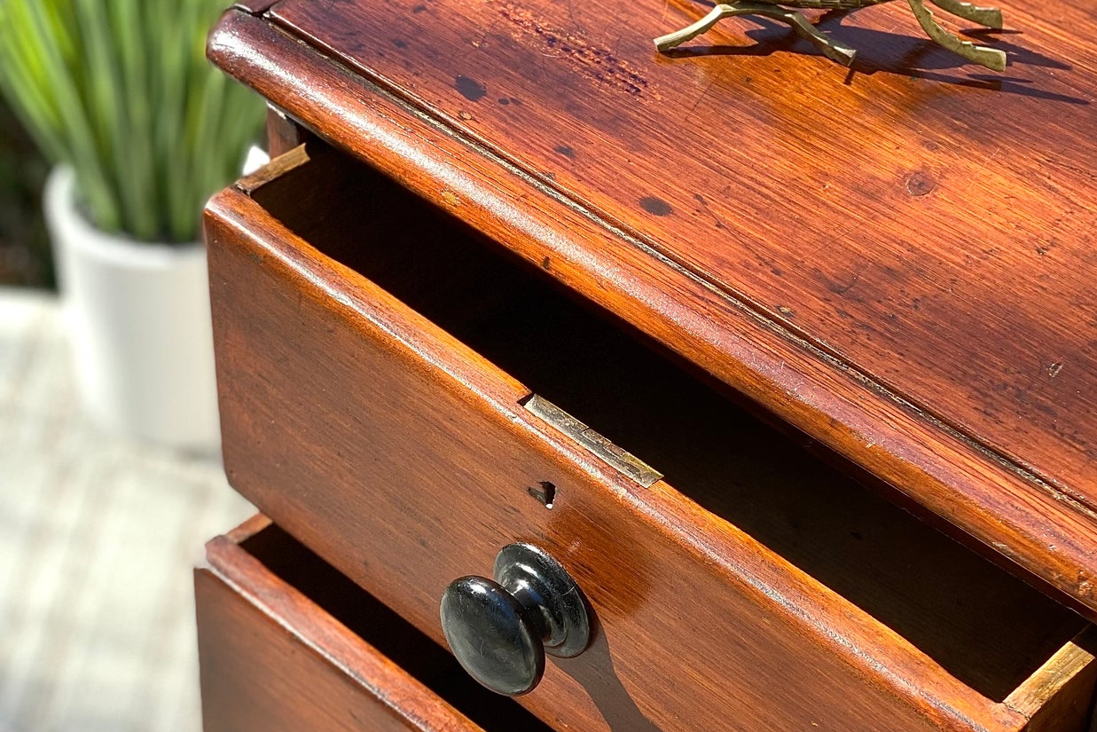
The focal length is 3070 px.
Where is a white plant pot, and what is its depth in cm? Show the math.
Location: (137, 327)
Endpoints: (58, 167), (195, 451)
Size in the image = sqrt((195 - 58)**2 + (451 - 167)**2) = 315 px
Physical size ~ 20.4 cm
Distance = focal length * physical size / size in the image = 3070 * 20.4 / 315 = 198.8 cm
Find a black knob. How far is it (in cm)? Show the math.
Location: (514, 619)
Endpoints: (455, 656), (575, 582)
Size in the image = sqrt((575 - 455)**2 + (656 - 582)**2) = 141 px
Physical size ~ 5.3 cm
Distance = focal length * physical size / size in the image = 3070 * 5.3 / 141 = 115.4 cm
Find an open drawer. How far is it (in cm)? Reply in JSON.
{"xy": [672, 562], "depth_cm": 109.4}
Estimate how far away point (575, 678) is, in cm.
118.6
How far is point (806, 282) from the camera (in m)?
1.10
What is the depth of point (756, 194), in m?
1.13
